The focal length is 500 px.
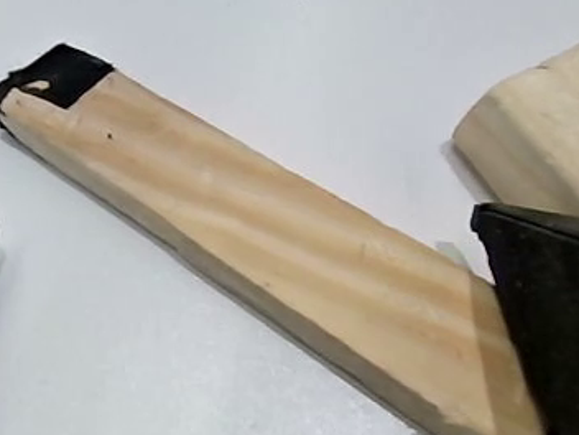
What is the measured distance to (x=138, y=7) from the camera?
14.2 cm

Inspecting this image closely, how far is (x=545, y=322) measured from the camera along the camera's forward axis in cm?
8.0

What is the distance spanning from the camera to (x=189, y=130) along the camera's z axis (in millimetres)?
110

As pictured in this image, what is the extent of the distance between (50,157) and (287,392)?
74 mm

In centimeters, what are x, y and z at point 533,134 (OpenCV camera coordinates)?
(5.1, -1.7, 10.6)

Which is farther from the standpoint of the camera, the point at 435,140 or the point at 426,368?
the point at 435,140

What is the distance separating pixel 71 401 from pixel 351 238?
0.206 feet

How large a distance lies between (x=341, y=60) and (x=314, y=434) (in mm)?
95

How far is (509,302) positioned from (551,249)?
1.5cm

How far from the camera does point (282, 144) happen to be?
124mm

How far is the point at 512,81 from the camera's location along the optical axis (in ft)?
0.367

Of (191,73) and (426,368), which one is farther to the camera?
(191,73)

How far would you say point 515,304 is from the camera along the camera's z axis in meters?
0.081

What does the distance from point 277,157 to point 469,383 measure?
65 mm

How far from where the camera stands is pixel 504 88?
0.111 metres

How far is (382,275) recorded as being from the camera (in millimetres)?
96

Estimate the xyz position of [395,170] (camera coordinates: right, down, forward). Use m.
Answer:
(0.026, -0.012, 0.123)

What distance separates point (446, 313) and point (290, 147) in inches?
2.14

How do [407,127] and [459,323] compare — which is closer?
[459,323]

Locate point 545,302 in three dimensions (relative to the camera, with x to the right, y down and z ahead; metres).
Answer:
(0.039, 0.013, 0.079)

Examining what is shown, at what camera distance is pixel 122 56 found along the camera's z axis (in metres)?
0.134
